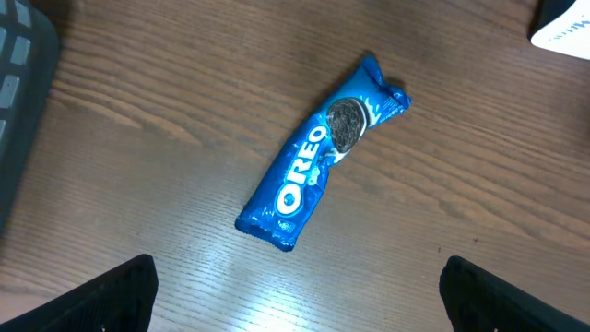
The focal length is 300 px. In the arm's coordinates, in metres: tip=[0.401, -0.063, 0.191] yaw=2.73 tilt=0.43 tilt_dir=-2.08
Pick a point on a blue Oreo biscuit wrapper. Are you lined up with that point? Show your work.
Blue Oreo biscuit wrapper: at (367, 100)
Spot straight below the gripper: (287, 198)
Offset right in the picture: about 0.069 m
Offset up in the picture: about 0.087 m
Picture right, in the arm's axes = (cos(yaw), sin(yaw)) = (cos(2.73), sin(2.73)) = (-0.916, 0.400)
Picture up, in the arm's axes = (-sin(yaw), cos(yaw)) = (-0.400, -0.916)
Move = offset right * picture right + offset up * picture up = 0.069 * (-0.916, 0.400) + 0.087 * (-0.400, -0.916) = (-0.098, -0.052) m
Goal = tip + move = (0.401, -0.063) + (-0.098, -0.052) = (0.303, -0.115) m
Distance to move = sqrt((-0.098)^2 + (-0.052)^2) = 0.111 m
Lined up (within 0.02 m)? 0.111 >= 0.02, so no
